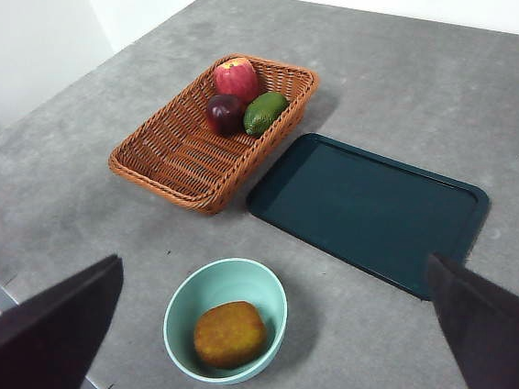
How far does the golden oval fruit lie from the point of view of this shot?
0.392 meters or so.
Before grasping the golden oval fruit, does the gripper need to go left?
yes
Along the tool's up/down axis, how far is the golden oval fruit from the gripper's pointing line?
Roughly 0.218 meters down.
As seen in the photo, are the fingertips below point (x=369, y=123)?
Yes.
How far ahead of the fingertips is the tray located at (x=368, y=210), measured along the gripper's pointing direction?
Approx. 0.350 meters.
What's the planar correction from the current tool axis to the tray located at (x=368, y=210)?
Shift 0.115 meters right and 0.161 meters down.
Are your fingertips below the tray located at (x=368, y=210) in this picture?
Yes.
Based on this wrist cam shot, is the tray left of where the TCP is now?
no
